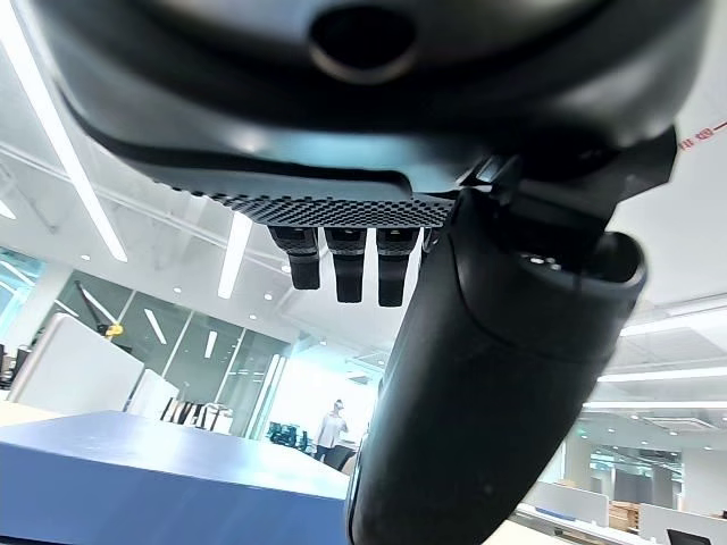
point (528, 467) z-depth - 6.8 cm
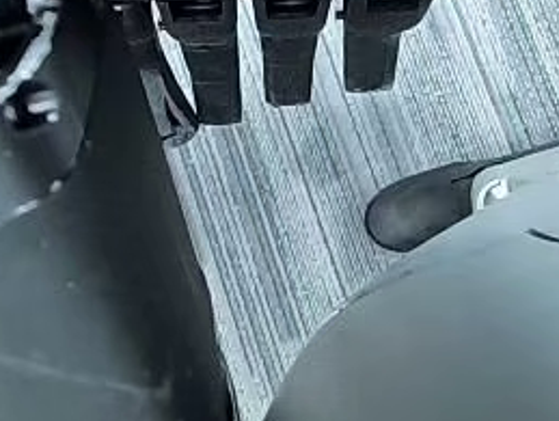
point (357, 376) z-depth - 12.1 cm
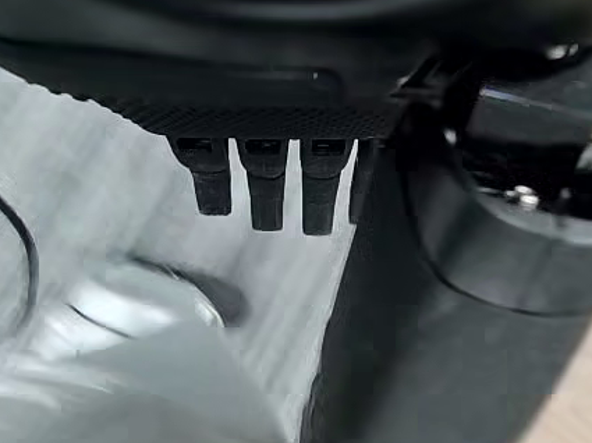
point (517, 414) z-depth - 6.5 cm
